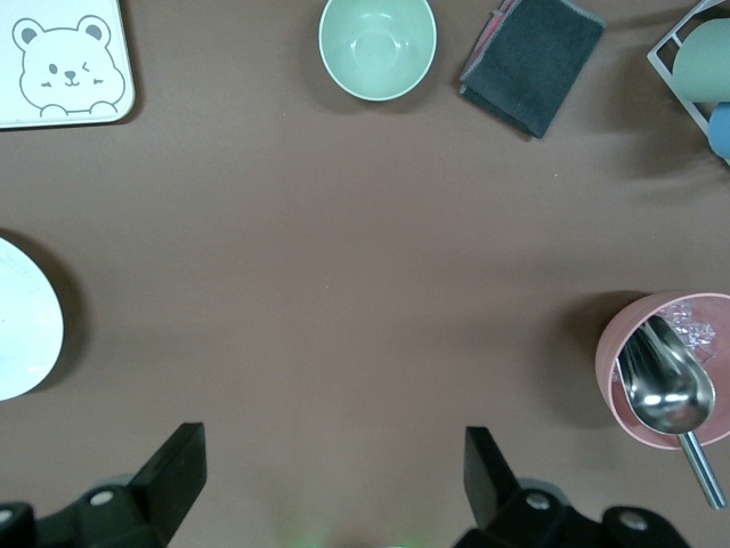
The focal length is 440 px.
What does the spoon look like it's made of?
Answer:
Shiny metal
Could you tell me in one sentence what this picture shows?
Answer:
A robot gripper's two black fingers reach over a brownish-grey tabletop with dishes, a folded cloth and a container holding a utensil around its edges.
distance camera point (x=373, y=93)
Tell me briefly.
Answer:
Point (x=373, y=93) lies at roughly 48.1 centimetres from the camera.
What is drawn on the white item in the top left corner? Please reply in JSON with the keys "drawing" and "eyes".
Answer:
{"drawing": "outline of a bear", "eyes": "one open, one winking"}
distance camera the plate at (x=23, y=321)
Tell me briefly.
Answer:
The scene depth at the plate at (x=23, y=321) is 54.9 centimetres.
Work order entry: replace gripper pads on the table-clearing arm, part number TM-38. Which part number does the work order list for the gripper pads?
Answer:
The work order lists part number TM-38.
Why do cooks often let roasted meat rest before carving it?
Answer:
Resting helps the meat hold on to more of its juices when it is cut.
